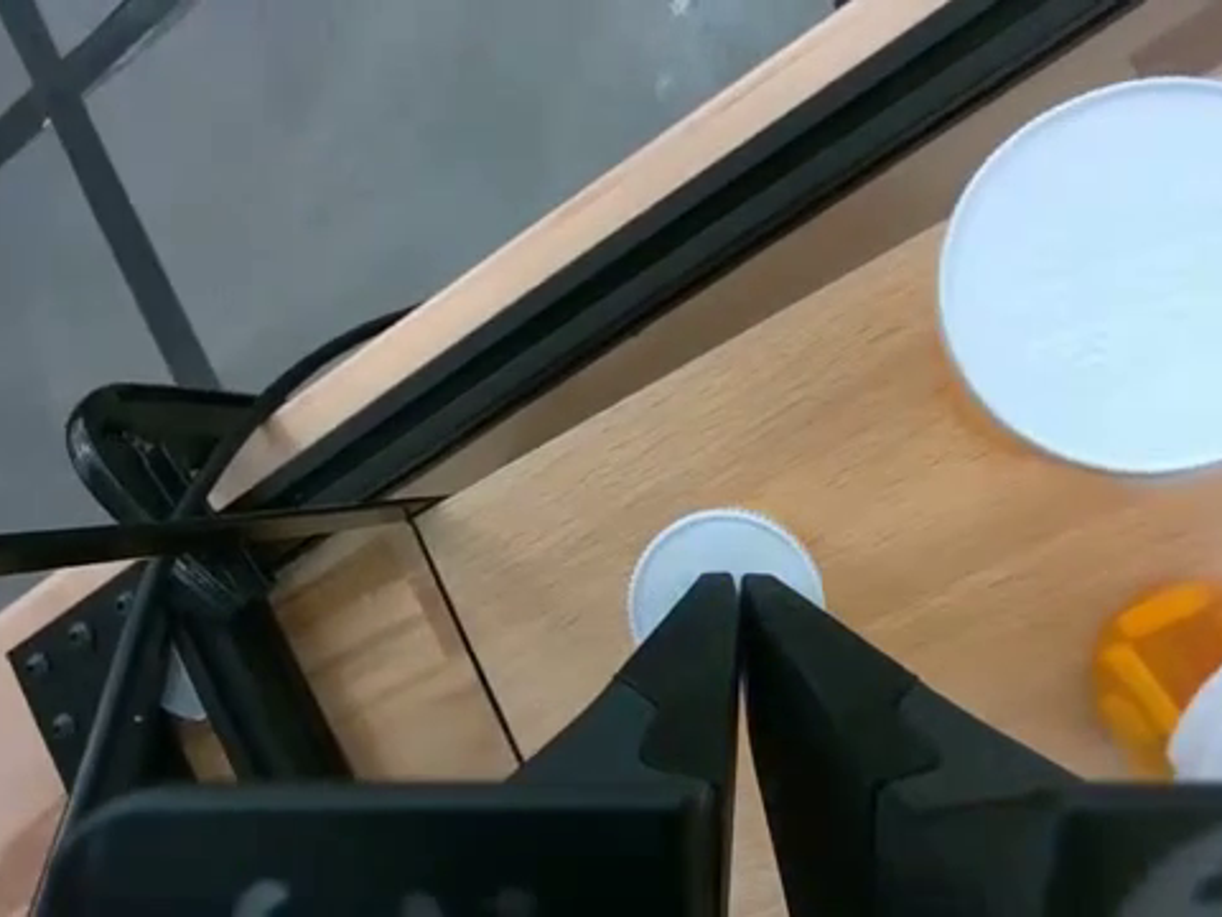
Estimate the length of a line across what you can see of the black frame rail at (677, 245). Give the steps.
Real size ≈ 2.3 cm
Edges: (652, 207), (704, 286)
Size in the image = √((704 − 652)² + (286 − 207)²) = 95 px
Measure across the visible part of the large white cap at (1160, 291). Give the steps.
Real size ≈ 4.6 cm
Edges: (1160, 77), (1160, 472)
Size in the image = 472 − 77 = 395 px
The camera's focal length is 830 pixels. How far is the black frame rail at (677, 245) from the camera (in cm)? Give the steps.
Distance = focal length × real size / size in the image = 830 × 2.3 / 95 = 20.1 cm
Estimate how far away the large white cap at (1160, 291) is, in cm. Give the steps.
Distance = focal length × real size / size in the image = 830 × 4.6 / 395 = 9.7 cm
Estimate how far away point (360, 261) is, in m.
1.199
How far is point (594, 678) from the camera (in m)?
0.179
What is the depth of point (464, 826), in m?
0.035
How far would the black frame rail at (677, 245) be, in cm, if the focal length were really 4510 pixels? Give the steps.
Distance = focal length × real size / size in the image = 4510 × 2.3 / 95 = 109.2 cm
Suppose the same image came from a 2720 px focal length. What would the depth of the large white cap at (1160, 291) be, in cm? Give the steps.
Distance = focal length × real size / size in the image = 2720 × 4.6 / 395 = 31.7 cm
